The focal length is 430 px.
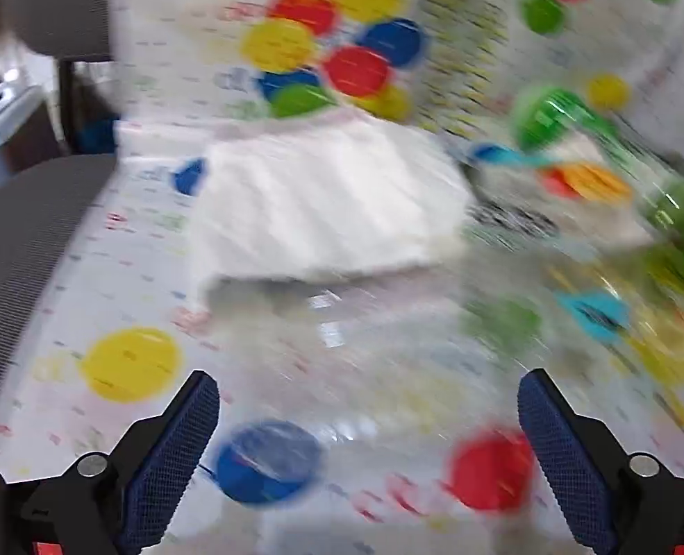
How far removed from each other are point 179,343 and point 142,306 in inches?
1.43

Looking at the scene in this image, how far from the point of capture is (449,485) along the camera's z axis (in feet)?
0.484

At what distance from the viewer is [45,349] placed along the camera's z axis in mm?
189

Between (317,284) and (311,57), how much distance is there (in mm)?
180

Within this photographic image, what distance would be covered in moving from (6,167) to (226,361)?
73.7cm

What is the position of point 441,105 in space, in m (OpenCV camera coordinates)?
(0.080, -0.141, 0.324)

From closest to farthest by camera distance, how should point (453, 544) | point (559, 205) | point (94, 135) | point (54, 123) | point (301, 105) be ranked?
point (453, 544) → point (559, 205) → point (301, 105) → point (54, 123) → point (94, 135)

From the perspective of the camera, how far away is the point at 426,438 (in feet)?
0.530

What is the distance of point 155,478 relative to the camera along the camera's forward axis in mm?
75

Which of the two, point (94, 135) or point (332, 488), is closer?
point (332, 488)

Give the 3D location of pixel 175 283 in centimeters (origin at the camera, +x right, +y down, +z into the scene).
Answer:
(-9.3, 0.4, 22.6)

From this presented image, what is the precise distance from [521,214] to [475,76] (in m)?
0.174

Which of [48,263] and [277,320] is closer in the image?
[277,320]

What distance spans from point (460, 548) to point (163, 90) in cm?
36.0

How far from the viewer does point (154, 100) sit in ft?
1.016

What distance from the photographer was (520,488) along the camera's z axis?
14.3 cm

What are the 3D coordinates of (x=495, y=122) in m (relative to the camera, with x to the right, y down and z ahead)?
(0.131, -0.133, 0.335)

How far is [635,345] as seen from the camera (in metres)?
0.193

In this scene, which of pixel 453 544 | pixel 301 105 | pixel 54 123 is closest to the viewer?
pixel 453 544

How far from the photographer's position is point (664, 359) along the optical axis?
0.626 ft

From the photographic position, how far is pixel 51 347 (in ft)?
0.622

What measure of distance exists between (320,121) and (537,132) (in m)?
0.167
